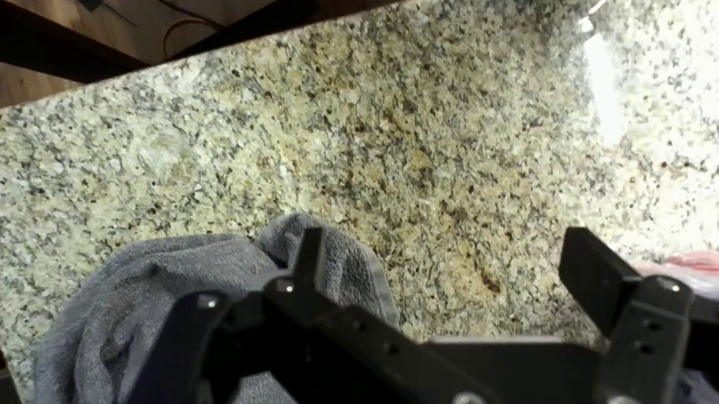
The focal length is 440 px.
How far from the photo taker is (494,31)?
1.454 feet

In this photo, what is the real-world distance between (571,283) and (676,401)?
3.32 inches

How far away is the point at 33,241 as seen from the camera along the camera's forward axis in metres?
0.447

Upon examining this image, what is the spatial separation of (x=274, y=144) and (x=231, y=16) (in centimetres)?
97.4

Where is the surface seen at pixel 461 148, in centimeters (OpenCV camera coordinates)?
(10.5, -5.6, 45.2)

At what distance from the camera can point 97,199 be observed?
445 millimetres

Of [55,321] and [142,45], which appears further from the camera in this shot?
[142,45]

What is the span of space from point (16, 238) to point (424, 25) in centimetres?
46.4

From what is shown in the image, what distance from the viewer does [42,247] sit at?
1.469 ft

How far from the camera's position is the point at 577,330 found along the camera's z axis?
18.67 inches

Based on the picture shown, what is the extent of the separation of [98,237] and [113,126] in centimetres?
11.4

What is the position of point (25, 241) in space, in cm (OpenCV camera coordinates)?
(-33.7, 4.0, 44.7)

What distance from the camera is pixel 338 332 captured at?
0.295 feet

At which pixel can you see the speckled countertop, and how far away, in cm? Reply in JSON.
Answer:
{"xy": [427, 136], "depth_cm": 45.0}

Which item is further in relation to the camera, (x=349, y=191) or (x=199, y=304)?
(x=349, y=191)

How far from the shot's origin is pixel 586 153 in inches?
18.00

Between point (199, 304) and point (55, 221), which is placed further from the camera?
point (55, 221)

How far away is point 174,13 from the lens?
4.111 ft
